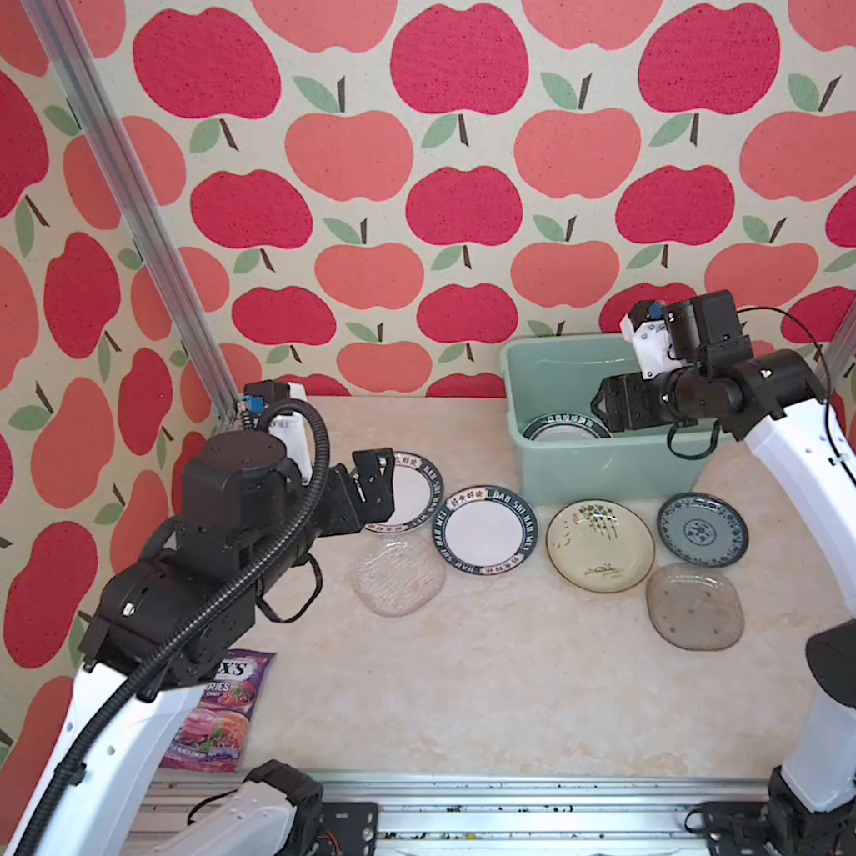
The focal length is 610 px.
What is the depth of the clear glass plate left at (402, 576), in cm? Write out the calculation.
Real size ~ 15.3 cm
Opposite edges: (368, 610), (436, 543)
Apparent size = sqrt((436 - 368)**2 + (610 - 543)**2) = 95 px
Depth = focal length * real size / apparent size = 610 * 15.3 / 95 = 98.2 cm
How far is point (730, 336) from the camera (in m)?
0.598
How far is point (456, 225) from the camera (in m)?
0.998
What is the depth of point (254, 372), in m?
1.240
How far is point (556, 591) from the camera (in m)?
0.968
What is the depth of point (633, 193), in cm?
96.3
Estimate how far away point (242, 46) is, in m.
0.802
